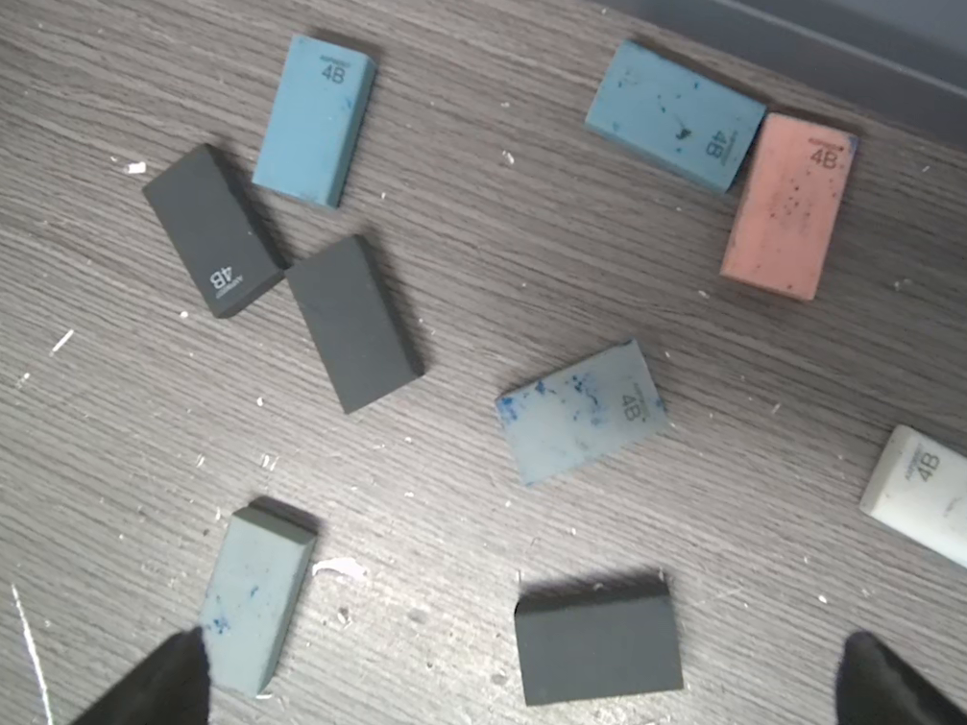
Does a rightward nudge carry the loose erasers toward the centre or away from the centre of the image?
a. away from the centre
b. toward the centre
b. toward the centre
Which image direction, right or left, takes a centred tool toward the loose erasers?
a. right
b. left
b. left
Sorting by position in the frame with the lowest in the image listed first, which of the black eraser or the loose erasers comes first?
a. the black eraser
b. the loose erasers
a. the black eraser
